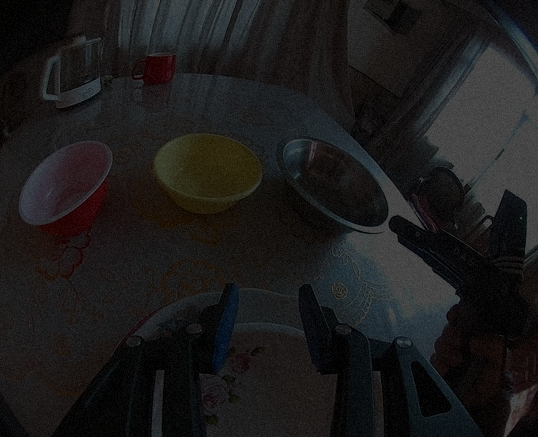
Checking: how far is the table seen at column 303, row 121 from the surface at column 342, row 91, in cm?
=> About 154.7 cm.
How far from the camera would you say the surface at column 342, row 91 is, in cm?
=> About 145.4 cm.
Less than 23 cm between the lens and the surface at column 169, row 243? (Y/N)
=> Y.
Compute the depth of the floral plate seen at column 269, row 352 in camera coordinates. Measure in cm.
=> About 13.2 cm.
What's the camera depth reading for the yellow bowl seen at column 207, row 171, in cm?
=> About 23.6 cm.
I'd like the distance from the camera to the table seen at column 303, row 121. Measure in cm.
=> About 45.6 cm.
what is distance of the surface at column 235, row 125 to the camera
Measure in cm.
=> About 33.6 cm.
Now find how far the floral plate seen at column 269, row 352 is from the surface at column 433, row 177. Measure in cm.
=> About 215.1 cm.
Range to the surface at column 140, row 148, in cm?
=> About 23.2 cm.
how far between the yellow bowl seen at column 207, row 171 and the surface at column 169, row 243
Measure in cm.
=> About 10.5 cm.
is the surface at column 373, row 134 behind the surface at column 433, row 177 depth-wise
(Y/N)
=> Y.
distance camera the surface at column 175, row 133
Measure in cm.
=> About 27.3 cm.
